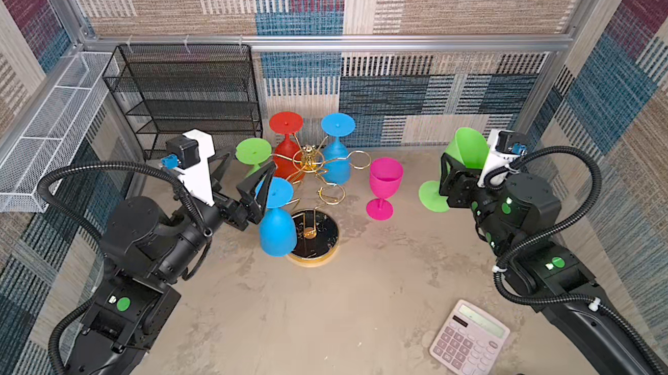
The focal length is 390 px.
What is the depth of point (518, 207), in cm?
49.9
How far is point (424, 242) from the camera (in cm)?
101.7
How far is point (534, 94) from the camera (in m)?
1.08
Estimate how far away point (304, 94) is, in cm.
111.2
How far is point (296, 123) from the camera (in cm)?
86.3
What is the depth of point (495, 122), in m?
1.21
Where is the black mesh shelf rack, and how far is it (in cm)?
(160, 91), 109.0 cm
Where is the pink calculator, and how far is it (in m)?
(468, 330), 0.853 m
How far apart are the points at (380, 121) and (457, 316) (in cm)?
60.4
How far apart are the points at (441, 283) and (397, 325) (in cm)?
16.1
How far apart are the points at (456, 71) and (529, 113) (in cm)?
28.2
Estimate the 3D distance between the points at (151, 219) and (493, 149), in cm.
49.0
